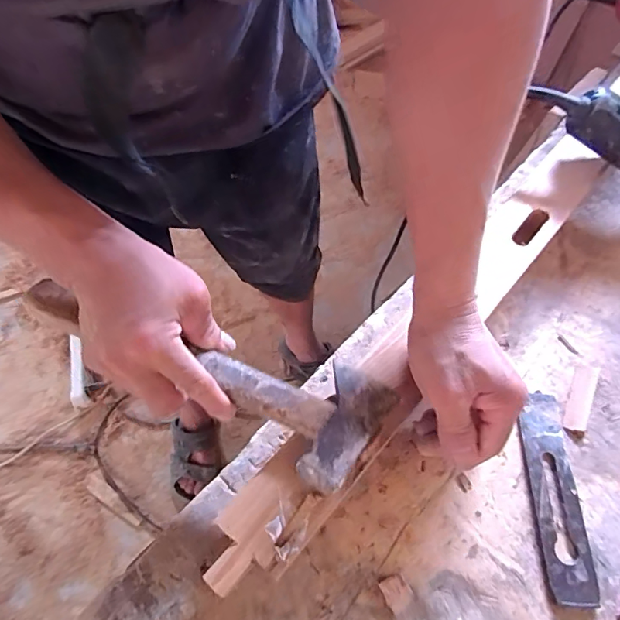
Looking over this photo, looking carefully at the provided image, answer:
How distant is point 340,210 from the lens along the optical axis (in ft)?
4.95

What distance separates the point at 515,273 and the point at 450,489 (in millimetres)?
215

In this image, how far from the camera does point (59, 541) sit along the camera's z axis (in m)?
0.98

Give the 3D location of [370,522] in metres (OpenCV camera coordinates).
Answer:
(0.049, 0.173, 0.368)

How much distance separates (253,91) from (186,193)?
144mm

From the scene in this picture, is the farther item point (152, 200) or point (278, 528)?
point (152, 200)

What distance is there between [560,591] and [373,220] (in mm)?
1162

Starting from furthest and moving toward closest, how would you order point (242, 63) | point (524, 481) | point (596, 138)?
point (596, 138) > point (242, 63) > point (524, 481)

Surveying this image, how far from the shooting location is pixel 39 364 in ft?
3.83

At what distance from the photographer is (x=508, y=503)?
1.245ft

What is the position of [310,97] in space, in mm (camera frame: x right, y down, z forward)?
(1, -227, 526)

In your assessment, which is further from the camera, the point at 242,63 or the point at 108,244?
the point at 242,63

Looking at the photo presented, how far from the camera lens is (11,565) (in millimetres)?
962

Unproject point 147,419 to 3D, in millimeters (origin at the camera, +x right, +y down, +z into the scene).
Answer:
(-378, 259, 1087)

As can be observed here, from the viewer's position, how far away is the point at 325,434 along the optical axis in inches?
13.05

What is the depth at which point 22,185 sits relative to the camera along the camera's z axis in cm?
31.5

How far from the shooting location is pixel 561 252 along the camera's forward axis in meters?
0.53

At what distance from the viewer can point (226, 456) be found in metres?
1.09

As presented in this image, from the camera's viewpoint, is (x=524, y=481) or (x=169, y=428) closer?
(x=524, y=481)

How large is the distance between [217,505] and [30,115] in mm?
346

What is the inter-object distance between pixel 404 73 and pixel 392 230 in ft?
3.50

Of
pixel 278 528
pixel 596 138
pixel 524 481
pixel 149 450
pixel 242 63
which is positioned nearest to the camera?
pixel 278 528

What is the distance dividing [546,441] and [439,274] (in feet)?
0.66
